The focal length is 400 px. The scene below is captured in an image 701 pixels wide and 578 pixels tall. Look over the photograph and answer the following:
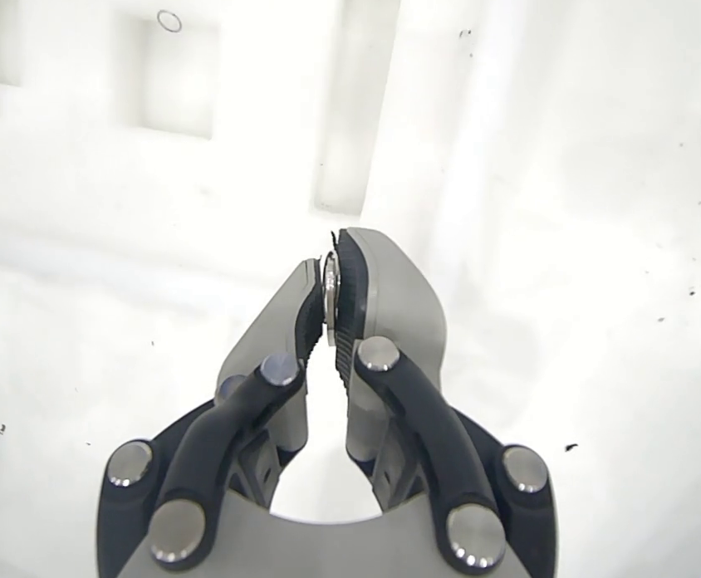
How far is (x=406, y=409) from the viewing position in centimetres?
7.7

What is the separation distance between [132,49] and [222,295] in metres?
0.133

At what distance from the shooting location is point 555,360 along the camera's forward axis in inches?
8.85

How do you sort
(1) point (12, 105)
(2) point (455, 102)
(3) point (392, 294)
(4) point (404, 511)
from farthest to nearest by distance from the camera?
(1) point (12, 105) > (2) point (455, 102) > (3) point (392, 294) > (4) point (404, 511)

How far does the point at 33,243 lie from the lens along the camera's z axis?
19.4cm

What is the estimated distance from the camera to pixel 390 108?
0.157 meters

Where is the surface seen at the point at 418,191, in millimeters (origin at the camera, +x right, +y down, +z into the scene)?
(28, -42, 167)

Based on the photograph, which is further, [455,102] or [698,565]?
[698,565]

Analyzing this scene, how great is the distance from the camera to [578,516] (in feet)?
0.858

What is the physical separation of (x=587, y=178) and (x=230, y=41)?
17.6 centimetres

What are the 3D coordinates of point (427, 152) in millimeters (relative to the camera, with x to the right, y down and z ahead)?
(31, -57, 160)

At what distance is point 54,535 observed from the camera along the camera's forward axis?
0.340 m

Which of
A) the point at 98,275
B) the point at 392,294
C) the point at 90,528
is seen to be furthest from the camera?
the point at 90,528

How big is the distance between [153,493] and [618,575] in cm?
34.5

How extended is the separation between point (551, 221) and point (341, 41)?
133mm

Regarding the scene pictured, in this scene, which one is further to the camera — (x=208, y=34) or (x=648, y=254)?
(x=648, y=254)

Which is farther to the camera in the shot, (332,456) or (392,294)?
(332,456)

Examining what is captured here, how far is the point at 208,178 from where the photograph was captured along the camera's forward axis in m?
0.177

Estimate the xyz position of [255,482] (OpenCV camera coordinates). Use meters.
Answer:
(-0.019, 0.038, 0.079)

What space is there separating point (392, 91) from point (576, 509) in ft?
0.912

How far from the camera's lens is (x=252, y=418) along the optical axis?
76 mm

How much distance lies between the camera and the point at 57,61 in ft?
0.541

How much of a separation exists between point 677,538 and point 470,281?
0.234 metres
